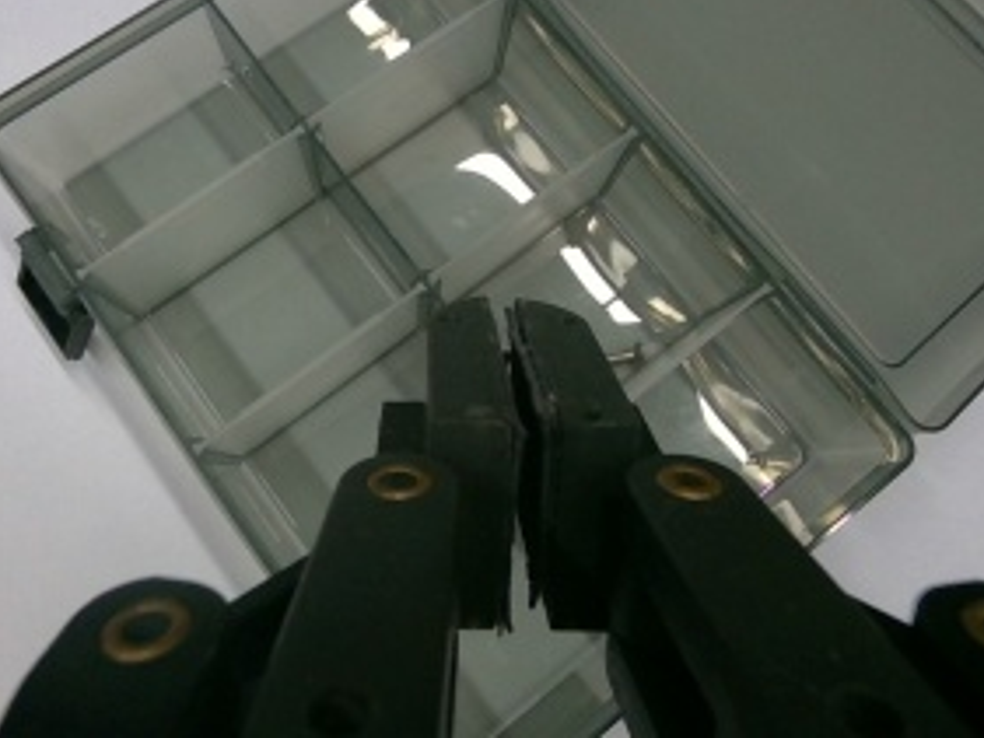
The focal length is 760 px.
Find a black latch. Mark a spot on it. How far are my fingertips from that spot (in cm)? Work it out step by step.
Where the fingertips would meet: pixel (496, 361), depth ≈ 11.2 cm
Black latch: pixel (43, 278), depth ≈ 18.5 cm
Forward = object depth − fingertip depth = 18.5 − 11.2 = 7.3 cm
Right of the fingertips ≈ -10.5 cm
Down from the fingertips ≈ -1.6 cm
Total distance = √(forward² + right² + down²) = √(7.3² + (-10.5)² + (-1.6)²) = 12.9 cm
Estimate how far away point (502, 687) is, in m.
0.19
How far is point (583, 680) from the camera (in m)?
0.19
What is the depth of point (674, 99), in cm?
21.6
